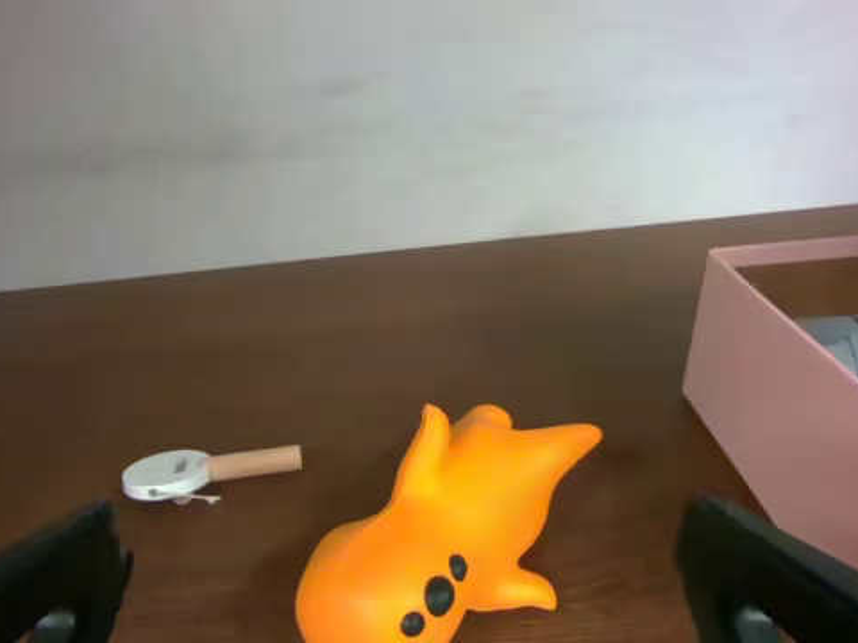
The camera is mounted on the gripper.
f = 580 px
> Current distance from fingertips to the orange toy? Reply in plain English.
Roughly 0.131 m.
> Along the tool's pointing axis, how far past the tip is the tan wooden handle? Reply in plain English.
I'd say 0.199 m.
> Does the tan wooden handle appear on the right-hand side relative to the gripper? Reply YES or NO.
NO
